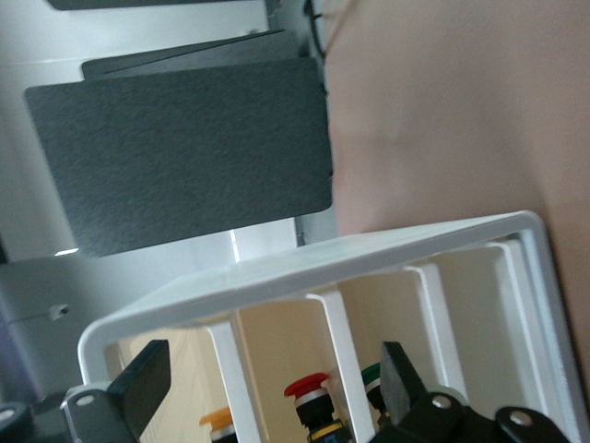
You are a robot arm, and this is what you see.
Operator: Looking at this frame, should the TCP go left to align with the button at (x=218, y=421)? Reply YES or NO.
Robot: YES
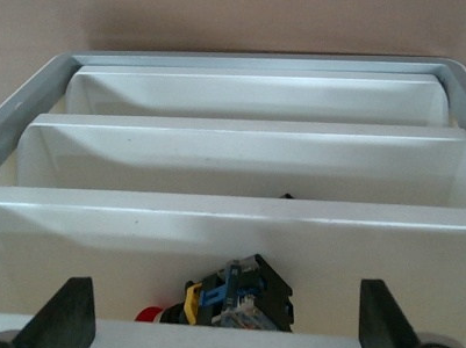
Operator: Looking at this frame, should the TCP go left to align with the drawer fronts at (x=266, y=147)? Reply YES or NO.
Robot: NO
